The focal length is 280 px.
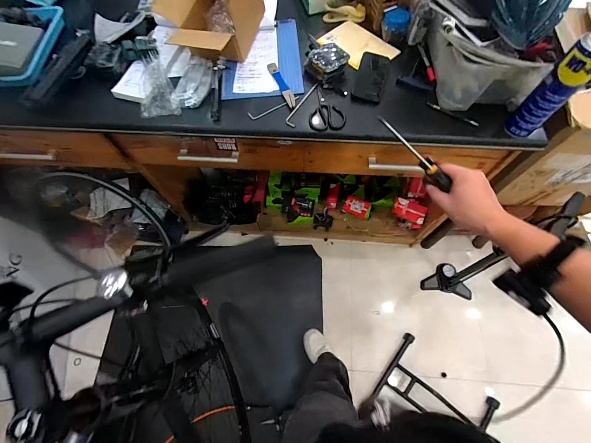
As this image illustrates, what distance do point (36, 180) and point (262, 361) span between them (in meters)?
1.22

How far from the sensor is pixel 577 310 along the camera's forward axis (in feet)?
1.07

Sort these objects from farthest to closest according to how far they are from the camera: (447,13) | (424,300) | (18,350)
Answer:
(424,300)
(447,13)
(18,350)

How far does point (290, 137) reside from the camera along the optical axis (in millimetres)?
743

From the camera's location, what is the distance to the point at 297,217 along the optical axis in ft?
4.63

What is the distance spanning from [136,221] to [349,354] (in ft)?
3.74

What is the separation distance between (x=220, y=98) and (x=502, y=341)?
1470 mm

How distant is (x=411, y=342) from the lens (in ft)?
4.22

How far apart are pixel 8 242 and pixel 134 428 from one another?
1209 millimetres

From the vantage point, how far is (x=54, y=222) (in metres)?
1.28

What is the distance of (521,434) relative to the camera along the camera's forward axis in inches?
54.19

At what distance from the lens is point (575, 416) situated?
1.29 m

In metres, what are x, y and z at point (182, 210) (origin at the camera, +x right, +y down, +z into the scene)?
(-0.516, -0.049, 1.299)

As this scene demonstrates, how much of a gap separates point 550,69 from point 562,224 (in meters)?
0.42

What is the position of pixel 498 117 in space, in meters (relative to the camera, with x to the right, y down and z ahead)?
(0.500, -0.255, 0.695)

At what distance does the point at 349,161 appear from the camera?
84.0 cm

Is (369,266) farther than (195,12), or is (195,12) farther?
(369,266)

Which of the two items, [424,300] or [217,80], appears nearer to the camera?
[217,80]

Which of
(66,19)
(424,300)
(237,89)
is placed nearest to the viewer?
(237,89)

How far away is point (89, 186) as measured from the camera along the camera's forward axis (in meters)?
1.33

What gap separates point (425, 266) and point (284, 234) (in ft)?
2.46

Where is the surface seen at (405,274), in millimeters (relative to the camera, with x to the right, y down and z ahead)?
(570, 275, 1462)

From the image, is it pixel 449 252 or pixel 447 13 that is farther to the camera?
pixel 449 252
